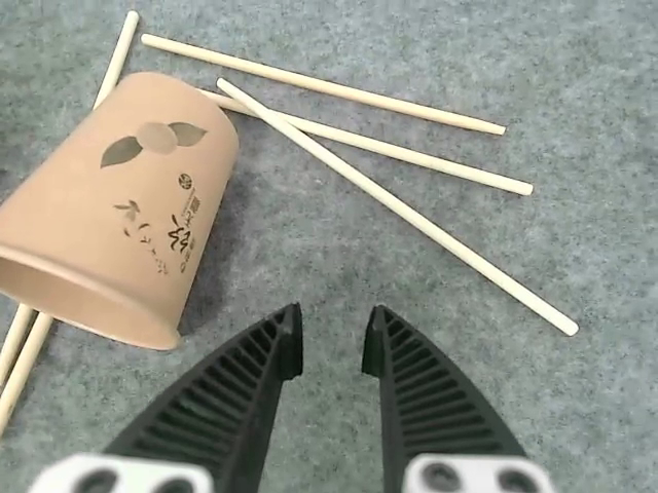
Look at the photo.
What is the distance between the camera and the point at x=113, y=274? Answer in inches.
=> It's 5.3 inches away.
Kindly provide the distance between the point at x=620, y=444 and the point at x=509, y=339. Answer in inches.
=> Approximately 2.0 inches.
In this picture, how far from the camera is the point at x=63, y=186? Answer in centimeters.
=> That's 14.2 centimeters.
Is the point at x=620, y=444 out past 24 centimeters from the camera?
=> no
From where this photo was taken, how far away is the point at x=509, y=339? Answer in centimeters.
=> About 18.5 centimeters from the camera.
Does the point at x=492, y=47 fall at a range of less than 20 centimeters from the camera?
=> no
